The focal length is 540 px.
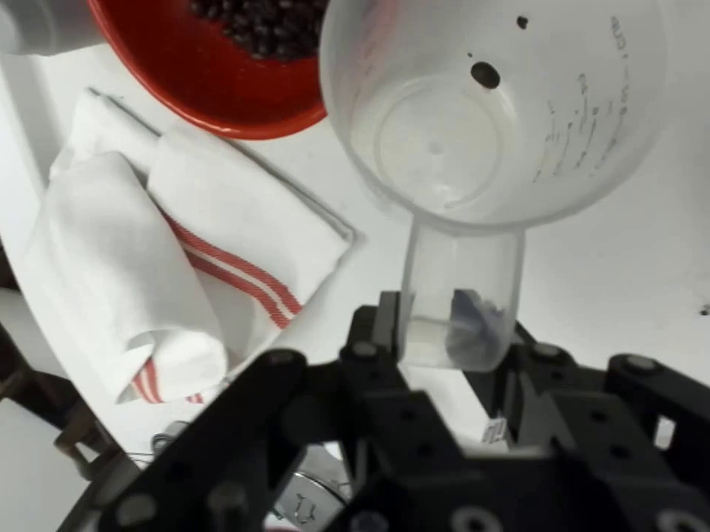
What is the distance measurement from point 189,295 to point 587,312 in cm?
24.1

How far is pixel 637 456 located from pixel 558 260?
210 mm

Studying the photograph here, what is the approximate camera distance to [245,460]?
9.4 cm

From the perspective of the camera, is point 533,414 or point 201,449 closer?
point 201,449

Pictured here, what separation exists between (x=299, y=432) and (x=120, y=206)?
30.0 cm

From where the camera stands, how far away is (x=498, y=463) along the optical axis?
98 millimetres

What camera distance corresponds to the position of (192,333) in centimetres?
35.0

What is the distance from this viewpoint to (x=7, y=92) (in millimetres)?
383

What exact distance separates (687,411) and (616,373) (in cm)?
1.8

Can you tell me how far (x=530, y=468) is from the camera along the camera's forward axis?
98 millimetres

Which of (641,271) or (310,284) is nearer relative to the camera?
(641,271)

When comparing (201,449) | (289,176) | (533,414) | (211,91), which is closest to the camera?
(201,449)

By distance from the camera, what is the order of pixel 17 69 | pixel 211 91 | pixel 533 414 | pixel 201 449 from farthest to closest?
pixel 17 69
pixel 211 91
pixel 533 414
pixel 201 449

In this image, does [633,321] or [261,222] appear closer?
[633,321]

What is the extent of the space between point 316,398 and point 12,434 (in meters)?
0.829

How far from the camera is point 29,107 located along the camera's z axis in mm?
398

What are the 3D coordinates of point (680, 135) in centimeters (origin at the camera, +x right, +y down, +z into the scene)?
(13.7, -5.5, 23.7)

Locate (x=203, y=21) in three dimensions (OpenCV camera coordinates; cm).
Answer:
(-8.1, -13.1, 28.5)

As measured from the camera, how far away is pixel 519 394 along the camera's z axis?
13.8 centimetres

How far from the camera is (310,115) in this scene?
230mm

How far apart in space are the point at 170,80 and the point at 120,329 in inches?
6.39

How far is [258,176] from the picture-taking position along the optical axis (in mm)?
330

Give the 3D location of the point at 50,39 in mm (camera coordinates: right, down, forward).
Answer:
(-170, -127, 295)
